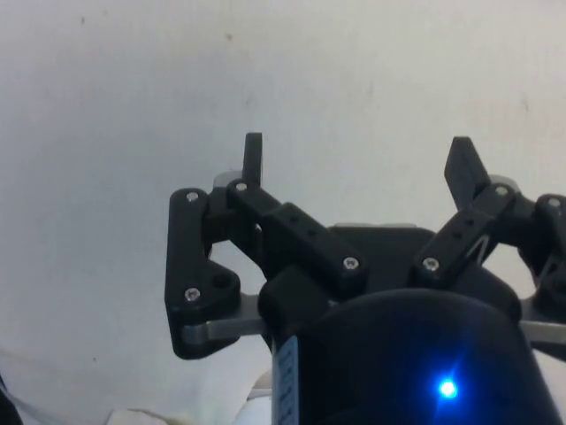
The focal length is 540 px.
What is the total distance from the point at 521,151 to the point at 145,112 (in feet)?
1.086

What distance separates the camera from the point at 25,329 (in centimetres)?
62.2

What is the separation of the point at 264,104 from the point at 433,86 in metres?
0.140

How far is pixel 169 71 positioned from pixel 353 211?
213mm

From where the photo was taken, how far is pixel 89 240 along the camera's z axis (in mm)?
541

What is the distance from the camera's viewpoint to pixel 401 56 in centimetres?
42.8

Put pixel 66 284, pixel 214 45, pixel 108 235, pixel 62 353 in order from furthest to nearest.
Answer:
1. pixel 62 353
2. pixel 66 284
3. pixel 108 235
4. pixel 214 45

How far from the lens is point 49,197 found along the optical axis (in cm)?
50.8

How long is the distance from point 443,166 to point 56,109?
1.116ft

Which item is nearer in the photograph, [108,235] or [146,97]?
[146,97]

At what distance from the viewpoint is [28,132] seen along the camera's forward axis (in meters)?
0.464

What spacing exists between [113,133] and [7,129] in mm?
89

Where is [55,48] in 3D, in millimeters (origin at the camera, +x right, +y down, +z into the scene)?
(-178, -134, 420)

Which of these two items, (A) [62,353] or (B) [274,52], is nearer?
(B) [274,52]

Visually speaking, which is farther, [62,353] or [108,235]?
[62,353]

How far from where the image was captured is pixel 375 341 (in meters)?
0.113

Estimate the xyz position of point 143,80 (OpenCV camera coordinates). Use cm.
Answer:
(-11.4, -11.4, 43.7)

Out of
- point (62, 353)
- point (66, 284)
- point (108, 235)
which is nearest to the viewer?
point (108, 235)

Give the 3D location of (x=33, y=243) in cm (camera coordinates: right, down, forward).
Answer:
(-25.1, 2.1, 54.1)

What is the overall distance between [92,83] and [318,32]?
18.6 centimetres

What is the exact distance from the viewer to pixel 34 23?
408 mm

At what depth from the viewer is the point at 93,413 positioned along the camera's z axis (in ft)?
2.390

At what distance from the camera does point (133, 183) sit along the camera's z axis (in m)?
0.500
